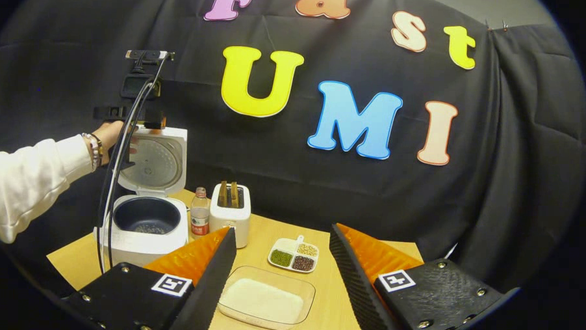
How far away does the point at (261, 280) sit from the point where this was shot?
52.0 centimetres
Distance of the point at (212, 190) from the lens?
90.9 centimetres
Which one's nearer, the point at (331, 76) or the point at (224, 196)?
the point at (224, 196)
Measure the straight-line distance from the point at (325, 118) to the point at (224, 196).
49.1 centimetres
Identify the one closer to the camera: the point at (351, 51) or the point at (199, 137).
the point at (351, 51)
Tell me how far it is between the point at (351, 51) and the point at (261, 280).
96.4 centimetres
